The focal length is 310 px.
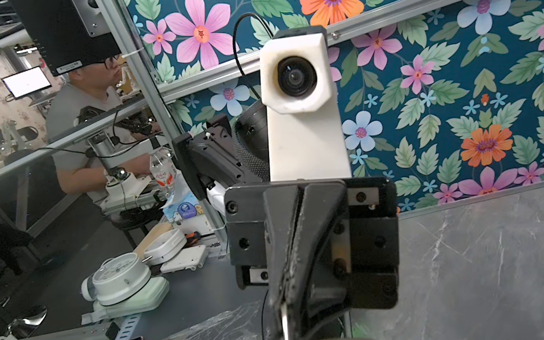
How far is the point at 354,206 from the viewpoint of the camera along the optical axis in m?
0.186

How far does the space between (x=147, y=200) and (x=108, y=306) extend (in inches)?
22.63

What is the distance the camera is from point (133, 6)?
24.05 inches

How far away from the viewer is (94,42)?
2.376 feet

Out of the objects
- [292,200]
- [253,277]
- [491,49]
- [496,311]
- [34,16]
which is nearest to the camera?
[292,200]

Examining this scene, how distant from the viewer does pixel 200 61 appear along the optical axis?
0.642m

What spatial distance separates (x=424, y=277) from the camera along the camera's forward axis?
0.532m

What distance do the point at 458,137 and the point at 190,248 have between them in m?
0.675

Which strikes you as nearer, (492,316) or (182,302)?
(492,316)

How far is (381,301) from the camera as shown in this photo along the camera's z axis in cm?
17.3

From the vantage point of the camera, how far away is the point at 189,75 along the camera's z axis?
0.657 meters

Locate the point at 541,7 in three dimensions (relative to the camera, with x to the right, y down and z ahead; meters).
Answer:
(0.481, -0.272, 0.539)

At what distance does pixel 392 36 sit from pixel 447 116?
0.656 feet

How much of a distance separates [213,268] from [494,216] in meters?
0.608

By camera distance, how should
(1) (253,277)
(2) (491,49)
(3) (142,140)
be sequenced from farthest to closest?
(3) (142,140), (2) (491,49), (1) (253,277)

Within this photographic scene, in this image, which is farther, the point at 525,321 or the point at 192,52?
the point at 192,52

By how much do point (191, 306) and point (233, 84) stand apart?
0.448 metres

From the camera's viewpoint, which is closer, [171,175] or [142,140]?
[142,140]

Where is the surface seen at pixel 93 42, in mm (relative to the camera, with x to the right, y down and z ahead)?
(-393, -265, 723)

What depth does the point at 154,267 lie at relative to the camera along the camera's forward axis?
790 mm

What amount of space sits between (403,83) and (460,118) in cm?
14.5

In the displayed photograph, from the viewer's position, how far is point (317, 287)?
15.5cm

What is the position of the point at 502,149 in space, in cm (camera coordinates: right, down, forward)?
(50.4, -4.1, 66.0)
